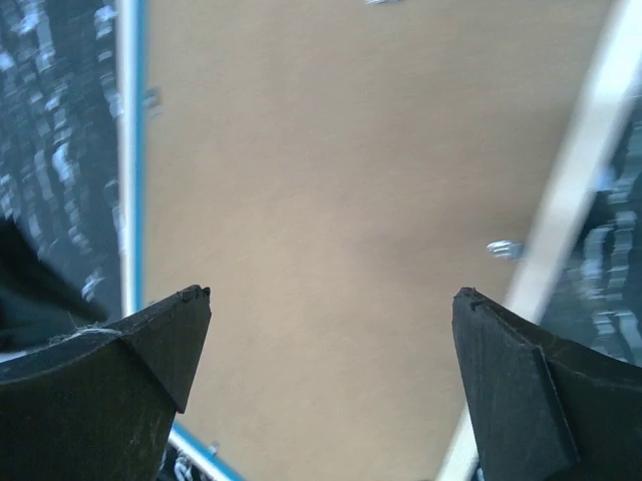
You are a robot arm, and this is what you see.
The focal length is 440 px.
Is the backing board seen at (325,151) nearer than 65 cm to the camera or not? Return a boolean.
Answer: True
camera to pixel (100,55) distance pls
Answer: 38.5 cm
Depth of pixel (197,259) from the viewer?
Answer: 36.5 cm
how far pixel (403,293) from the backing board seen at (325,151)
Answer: 9.8 cm
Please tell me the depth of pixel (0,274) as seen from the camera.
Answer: 36.9 cm
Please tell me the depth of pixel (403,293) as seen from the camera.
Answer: 25.8 cm
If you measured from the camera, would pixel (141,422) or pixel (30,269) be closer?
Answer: Pixel (141,422)
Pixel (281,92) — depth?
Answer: 27.2 cm
